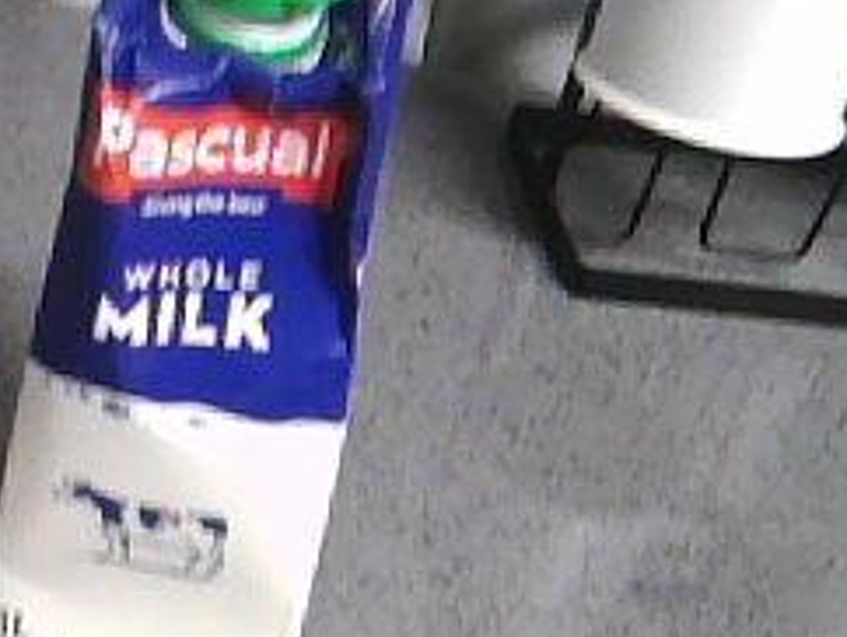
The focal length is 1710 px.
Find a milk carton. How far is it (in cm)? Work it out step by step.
Location: (176, 446)
Endpoints: (50, 259), (356, 321)
Size in pixels = sqrt((356 - 50)**2 + (321 - 259)**2) = 312 px
True size ~ 6.2 cm
Depth = focal length * true size / size in pixels = 1710 * 6.2 / 312 = 34.0 cm
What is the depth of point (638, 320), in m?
0.632
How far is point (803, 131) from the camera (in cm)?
58.5
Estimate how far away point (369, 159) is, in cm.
32.6
